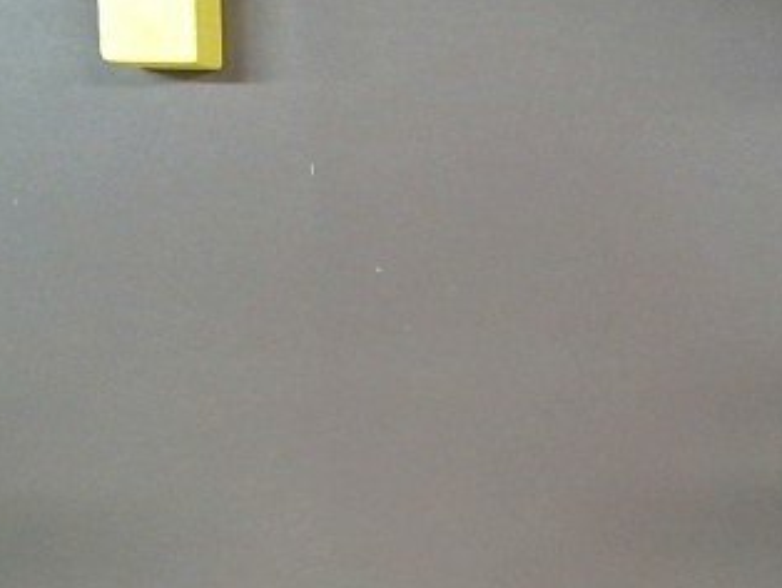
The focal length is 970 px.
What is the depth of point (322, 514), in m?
0.589
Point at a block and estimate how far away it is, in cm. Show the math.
Location: (160, 13)
Edge pixels: (98, 14), (222, 14)
Span in pixels = 222 - 98 = 124 px
Real span ≈ 6.3 cm
Depth = focal length · real span / span in pixels = 970 · 6.3 / 124 = 49.3 cm
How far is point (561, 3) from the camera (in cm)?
52.1
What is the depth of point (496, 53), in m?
0.527
